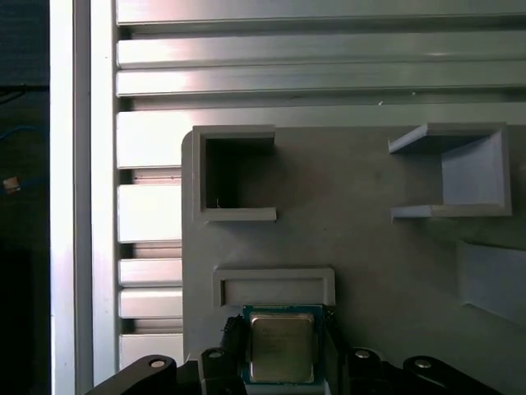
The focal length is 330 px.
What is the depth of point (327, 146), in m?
0.17
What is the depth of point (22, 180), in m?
1.05
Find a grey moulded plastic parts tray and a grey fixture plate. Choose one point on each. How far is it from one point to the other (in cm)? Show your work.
Grey moulded plastic parts tray: pixel (472, 150), depth ≈ 14.3 cm
Grey fixture plate: pixel (333, 183), depth ≈ 16.8 cm
Gap in the image plane ≈ 5.8 cm
Depth gap = 16.8 - 14.3 = 2.5 cm
Total distance = sqrt(gap in the image plane^2 + depth gap^2) = sqrt(5.8^2 + 2.5^2) = 6.3 cm
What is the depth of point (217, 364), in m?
0.10
